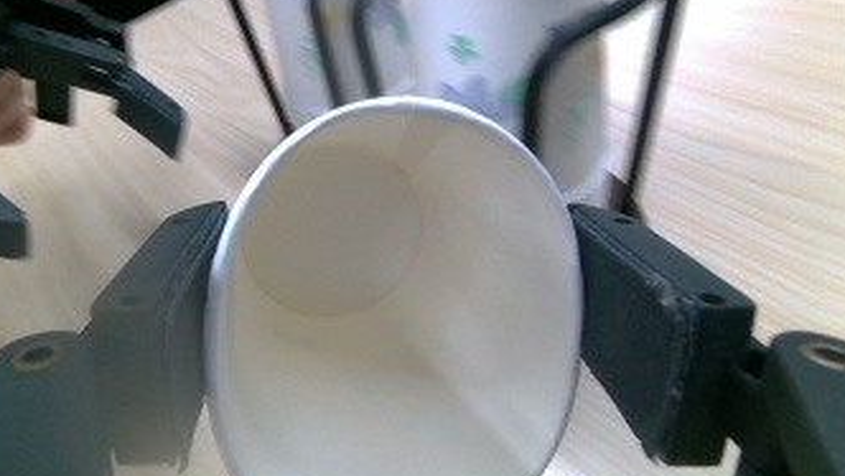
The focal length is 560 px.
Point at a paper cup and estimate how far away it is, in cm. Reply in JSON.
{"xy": [395, 296], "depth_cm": 13.7}
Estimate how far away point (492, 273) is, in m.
0.109
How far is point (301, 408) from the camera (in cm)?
9.7
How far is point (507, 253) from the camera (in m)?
0.103
